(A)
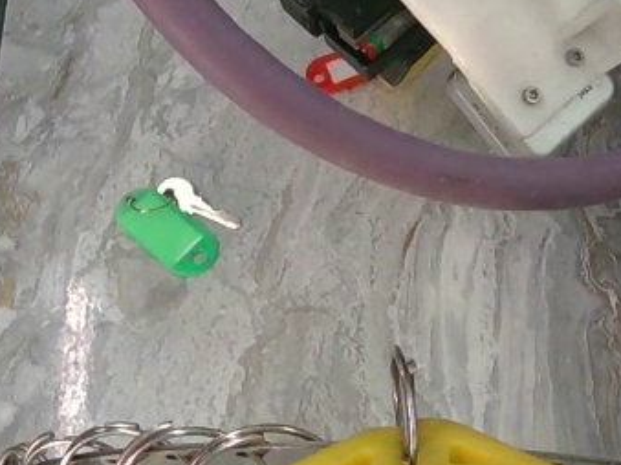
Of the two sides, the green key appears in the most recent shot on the left.
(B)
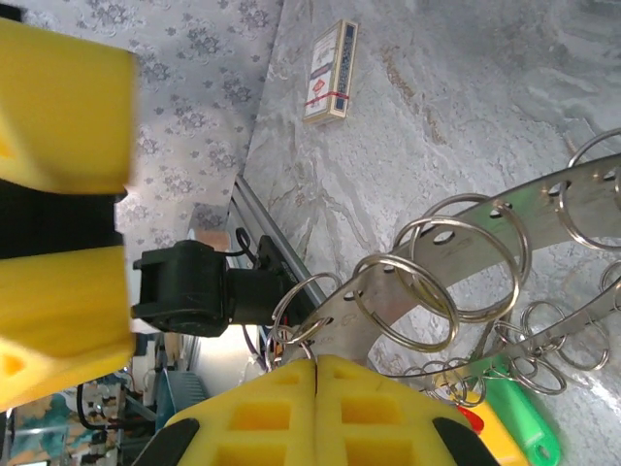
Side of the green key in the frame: right.
